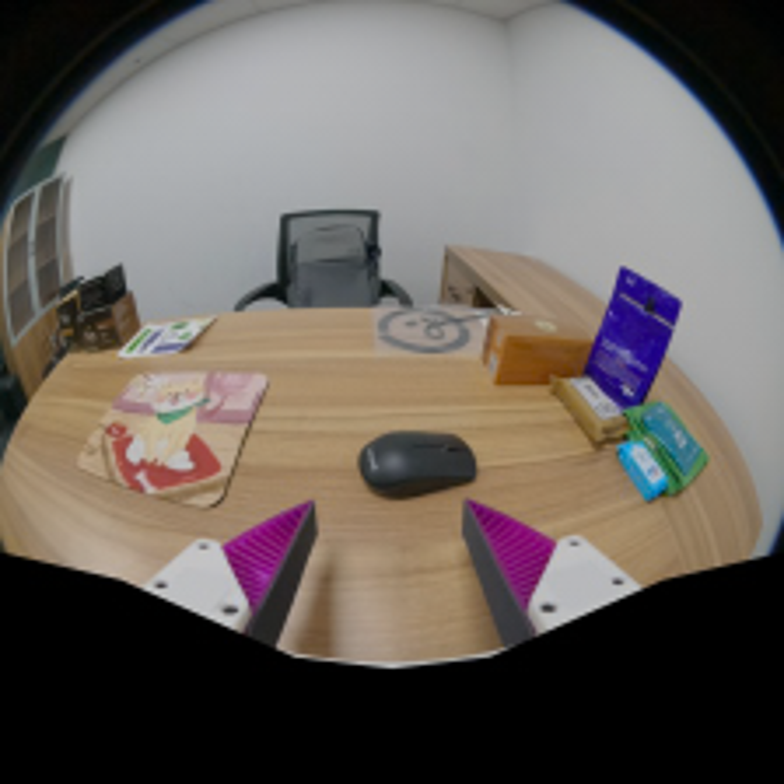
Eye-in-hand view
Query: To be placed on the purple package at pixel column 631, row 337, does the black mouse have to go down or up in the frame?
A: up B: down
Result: A: up
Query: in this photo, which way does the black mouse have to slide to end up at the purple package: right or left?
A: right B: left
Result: A: right
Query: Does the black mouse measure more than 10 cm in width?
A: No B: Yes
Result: A: No
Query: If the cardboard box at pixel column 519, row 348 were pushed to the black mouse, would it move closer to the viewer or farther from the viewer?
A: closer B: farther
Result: A: closer
